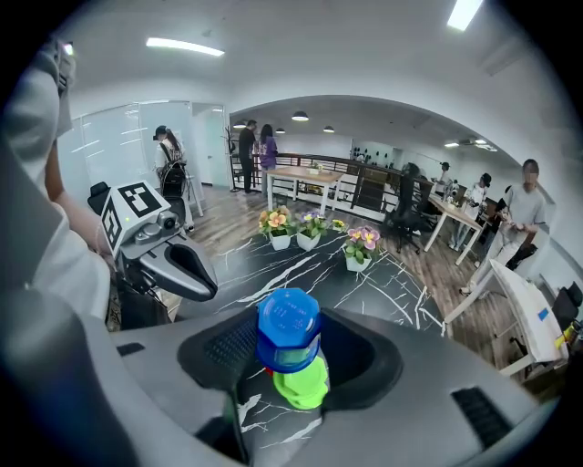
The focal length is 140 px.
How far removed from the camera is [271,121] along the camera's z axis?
352.8 cm

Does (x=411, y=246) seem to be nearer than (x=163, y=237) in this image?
No

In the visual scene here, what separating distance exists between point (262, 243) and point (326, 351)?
1.575 ft

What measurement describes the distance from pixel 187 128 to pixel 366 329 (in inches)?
155.89

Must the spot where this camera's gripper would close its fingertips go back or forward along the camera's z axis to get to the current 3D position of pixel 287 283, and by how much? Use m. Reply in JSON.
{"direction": "forward", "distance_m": 0.288}

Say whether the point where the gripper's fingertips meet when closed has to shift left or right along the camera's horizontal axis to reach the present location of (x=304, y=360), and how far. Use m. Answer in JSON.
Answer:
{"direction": "right", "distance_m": 0.020}

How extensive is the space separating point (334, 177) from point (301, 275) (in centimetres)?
175.3

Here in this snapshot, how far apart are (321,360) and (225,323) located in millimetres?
123

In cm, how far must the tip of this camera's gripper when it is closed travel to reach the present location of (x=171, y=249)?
17.5

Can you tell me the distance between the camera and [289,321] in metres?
0.10

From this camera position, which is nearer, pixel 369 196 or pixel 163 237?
pixel 163 237

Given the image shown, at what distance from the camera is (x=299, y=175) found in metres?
1.69

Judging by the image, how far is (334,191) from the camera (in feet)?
8.66

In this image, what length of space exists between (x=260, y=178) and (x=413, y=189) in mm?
3077

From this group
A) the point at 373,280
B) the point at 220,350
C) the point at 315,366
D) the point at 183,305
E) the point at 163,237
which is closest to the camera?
the point at 220,350

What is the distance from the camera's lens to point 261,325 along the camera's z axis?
4.00 inches

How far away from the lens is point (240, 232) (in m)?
1.91

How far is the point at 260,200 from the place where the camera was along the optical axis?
2.94m

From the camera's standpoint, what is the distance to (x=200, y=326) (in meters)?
0.06

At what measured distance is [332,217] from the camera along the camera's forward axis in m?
2.35

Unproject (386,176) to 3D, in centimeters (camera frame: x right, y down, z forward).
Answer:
(190.0, -126.4, 226.8)

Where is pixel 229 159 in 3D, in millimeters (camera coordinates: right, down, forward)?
(-1572, -2066, 3047)

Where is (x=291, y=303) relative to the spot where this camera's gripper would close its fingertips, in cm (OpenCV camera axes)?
(0.7, 0.1, 0.5)

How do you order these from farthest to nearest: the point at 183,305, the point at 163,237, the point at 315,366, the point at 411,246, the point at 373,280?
the point at 411,246
the point at 373,280
the point at 183,305
the point at 163,237
the point at 315,366

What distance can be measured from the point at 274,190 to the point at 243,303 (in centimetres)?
313.8

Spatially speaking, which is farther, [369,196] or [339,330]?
[369,196]

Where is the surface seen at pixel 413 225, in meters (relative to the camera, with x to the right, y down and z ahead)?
(1.685, -0.200, 1.529)
